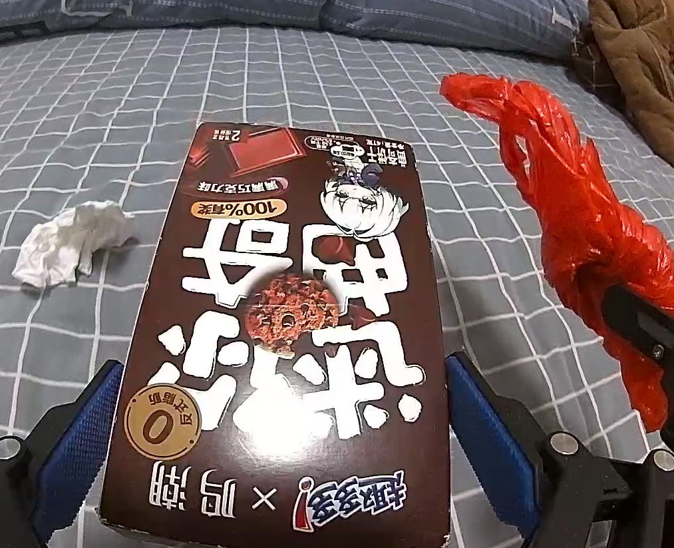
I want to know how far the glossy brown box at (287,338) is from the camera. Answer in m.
0.111 meters
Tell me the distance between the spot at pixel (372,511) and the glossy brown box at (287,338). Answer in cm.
5.2 centimeters
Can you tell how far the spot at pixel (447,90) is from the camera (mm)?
178 millimeters
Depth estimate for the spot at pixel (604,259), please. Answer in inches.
5.5 inches
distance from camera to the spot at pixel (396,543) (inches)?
3.3 inches
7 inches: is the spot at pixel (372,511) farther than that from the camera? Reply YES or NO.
NO
